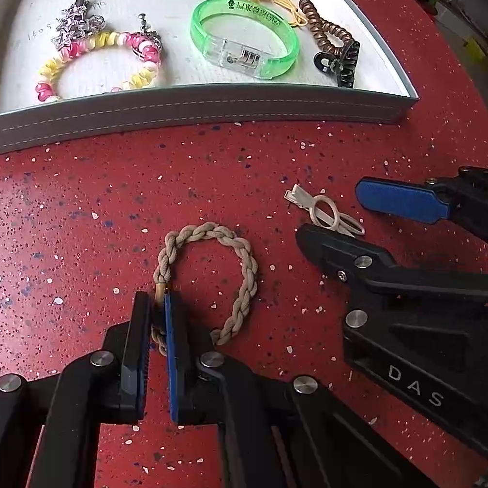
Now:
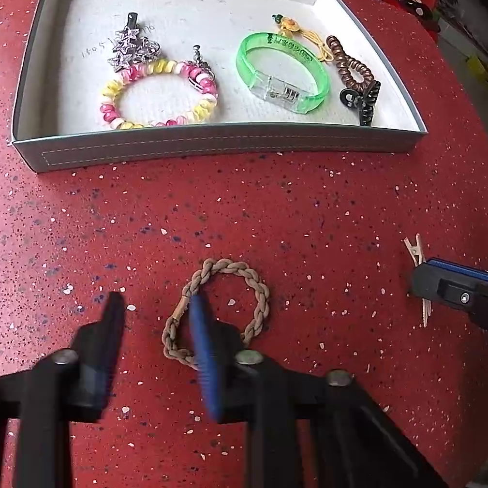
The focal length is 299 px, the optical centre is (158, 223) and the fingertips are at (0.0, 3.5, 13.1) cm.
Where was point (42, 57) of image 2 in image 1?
out of view
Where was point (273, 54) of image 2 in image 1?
[237, 20]
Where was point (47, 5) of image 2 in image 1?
out of view
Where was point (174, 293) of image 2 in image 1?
[104, 285]
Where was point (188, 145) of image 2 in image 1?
[122, 117]
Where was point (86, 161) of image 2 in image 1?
[17, 144]
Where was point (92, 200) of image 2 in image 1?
[23, 185]
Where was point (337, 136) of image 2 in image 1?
[305, 100]
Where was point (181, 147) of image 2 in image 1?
[114, 121]
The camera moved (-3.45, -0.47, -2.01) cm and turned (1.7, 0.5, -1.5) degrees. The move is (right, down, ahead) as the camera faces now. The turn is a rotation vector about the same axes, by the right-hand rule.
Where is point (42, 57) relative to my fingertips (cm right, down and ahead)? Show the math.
In image 1: out of view, so can't triangulate
Depth by eye: about 18.0 cm
Right of the camera: about -8.4 cm
Down from the camera: about -12.0 cm
From the fingertips = (right, down, depth) - fingertips = (-8.4, -12.0, 18.0) - (0.0, 3.5, 13.1) = (-8.4, -15.5, 4.9) cm
Between the fingers? no
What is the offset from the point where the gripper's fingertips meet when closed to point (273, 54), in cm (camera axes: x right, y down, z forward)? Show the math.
In image 1: (237, 20)
Lens distortion: too large to triangulate
Depth by eye: about 20.5 cm
Right of the camera: about 9.5 cm
Down from the camera: about -14.0 cm
From the fingertips = (right, down, depth) - fingertips = (9.5, -14.0, 20.5) - (0.0, 3.5, 13.1) = (9.5, -17.5, 7.4) cm
Between the fingers? no
